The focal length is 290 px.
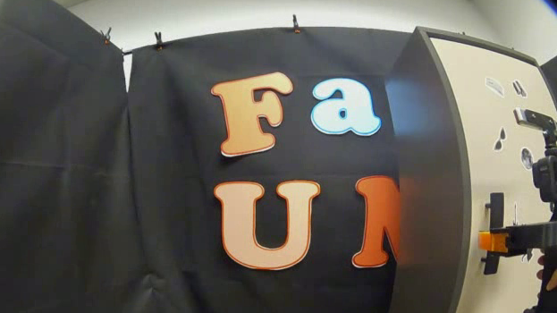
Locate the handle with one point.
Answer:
(494, 208)

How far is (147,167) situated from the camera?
36.63 inches

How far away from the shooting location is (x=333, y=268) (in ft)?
2.716

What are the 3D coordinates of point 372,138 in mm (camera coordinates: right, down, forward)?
(319, -78, 933)

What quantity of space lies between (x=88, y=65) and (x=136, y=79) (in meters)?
0.272

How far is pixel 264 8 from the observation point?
4.203 ft

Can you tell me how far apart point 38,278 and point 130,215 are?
1.466 feet

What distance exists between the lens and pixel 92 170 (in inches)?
27.20

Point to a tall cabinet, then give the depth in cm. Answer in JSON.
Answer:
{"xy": [423, 217], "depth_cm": 58.7}

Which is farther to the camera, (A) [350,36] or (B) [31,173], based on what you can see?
(A) [350,36]

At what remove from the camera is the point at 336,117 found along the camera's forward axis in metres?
0.972

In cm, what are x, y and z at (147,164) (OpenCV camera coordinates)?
(-46.1, 2.2, 93.4)

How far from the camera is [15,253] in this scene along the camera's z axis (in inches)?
13.91

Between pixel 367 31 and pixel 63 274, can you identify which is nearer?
pixel 63 274

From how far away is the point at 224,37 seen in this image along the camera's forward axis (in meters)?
1.118

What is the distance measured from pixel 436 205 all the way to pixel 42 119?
923mm

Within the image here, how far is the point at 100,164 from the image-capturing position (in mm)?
735

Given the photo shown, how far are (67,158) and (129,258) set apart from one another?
1.345 ft

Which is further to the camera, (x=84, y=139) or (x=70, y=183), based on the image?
(x=84, y=139)
